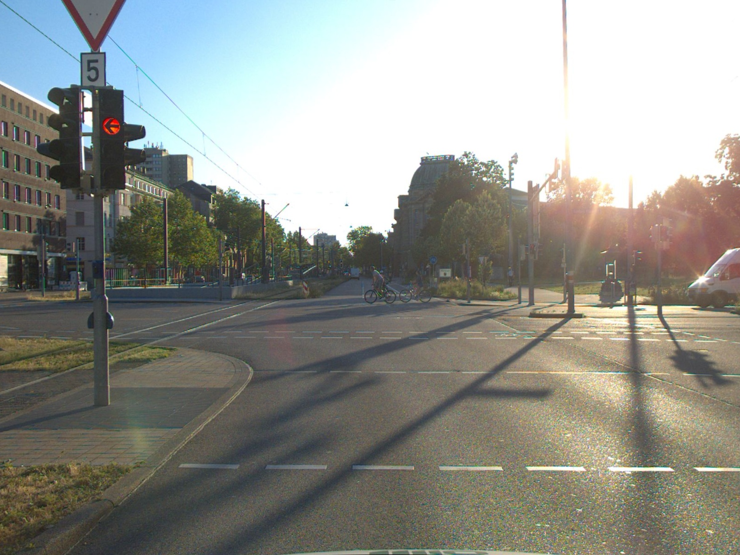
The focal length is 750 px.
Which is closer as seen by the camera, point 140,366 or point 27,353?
point 140,366

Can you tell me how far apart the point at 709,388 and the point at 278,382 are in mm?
6029

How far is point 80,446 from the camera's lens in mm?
6762

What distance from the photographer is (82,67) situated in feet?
27.5

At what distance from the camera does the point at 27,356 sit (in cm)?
1463

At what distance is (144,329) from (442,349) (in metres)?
10.4

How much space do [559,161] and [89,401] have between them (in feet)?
89.8

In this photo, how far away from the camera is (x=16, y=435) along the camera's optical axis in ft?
23.4

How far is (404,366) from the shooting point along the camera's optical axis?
12507 mm

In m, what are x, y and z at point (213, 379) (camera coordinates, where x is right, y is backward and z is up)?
(-2.26, -10.87, -1.40)

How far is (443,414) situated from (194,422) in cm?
271

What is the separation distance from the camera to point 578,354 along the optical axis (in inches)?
565

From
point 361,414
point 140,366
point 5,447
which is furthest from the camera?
point 140,366

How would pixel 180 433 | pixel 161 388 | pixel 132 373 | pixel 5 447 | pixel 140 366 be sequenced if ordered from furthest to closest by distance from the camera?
1. pixel 140 366
2. pixel 132 373
3. pixel 161 388
4. pixel 180 433
5. pixel 5 447

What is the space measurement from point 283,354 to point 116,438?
7.37 meters

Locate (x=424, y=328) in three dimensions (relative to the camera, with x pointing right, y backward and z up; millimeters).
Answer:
(1566, -21266, -1376)

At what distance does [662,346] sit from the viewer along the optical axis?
1609 cm

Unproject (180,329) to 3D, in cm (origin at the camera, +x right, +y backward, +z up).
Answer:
(-544, -2157, -142)

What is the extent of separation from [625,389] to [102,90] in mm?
7472

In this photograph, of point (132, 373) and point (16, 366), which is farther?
point (16, 366)

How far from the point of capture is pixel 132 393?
31.6ft

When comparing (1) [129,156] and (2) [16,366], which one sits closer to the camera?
(1) [129,156]

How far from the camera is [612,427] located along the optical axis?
758 cm
